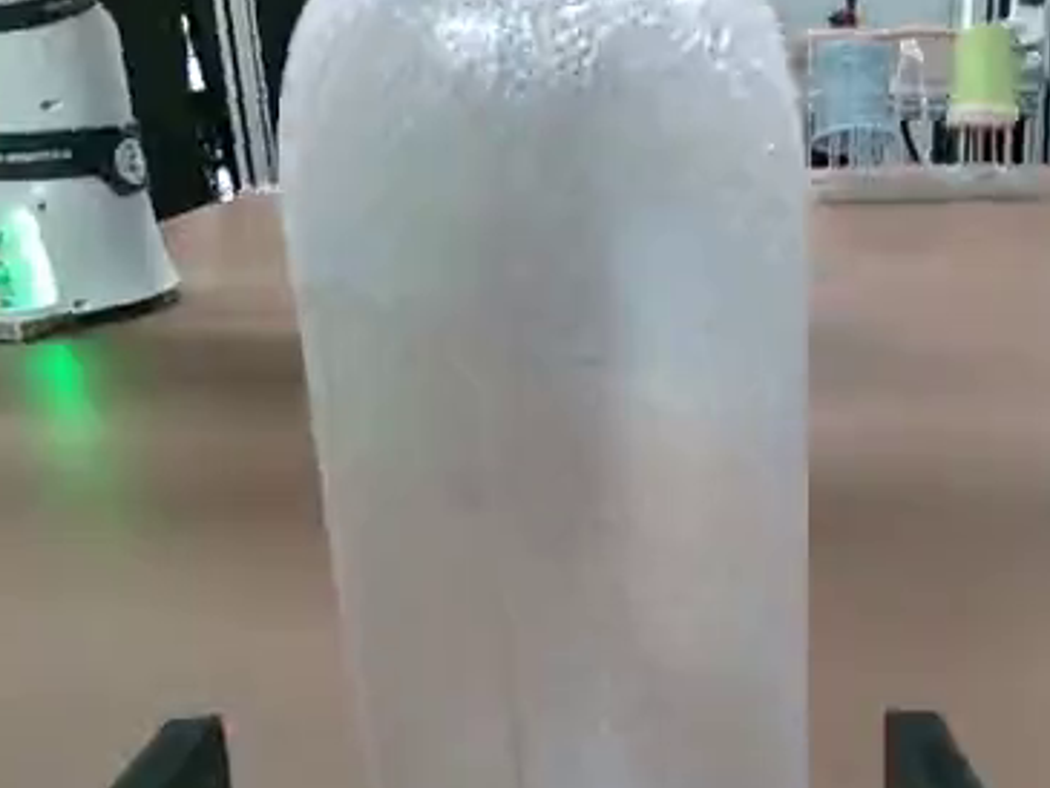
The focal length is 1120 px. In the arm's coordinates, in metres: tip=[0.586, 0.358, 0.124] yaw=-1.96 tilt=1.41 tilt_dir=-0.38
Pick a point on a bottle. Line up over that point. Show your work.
Bottle: at (545, 162)
Going straight down, the gripper lands: below the image
Offset right in the image ≈ 0.001 m
Offset up in the image ≈ 0.020 m
Image right, in the arm's axes = (cos(yaw), sin(yaw)) = (cos(-1.96), sin(-1.96)) = (-0.379, -0.925)
Image up, in the arm's axes = (-sin(yaw), cos(yaw)) = (0.925, -0.379)
Move = offset right × image right + offset up × image up = 0.001 × (-0.379, -0.925) + 0.020 × (0.925, -0.379) = (0.018, -0.009) m
Goal = tip + move = (0.586, 0.358) + (0.018, -0.009) = (0.604, 0.349) m
Length of the move = √(0.018² + (-0.009)²) = 0.02012 m
Lined up before the move (within 0.02 m)? 0.02012 ≥ 0.02, so no
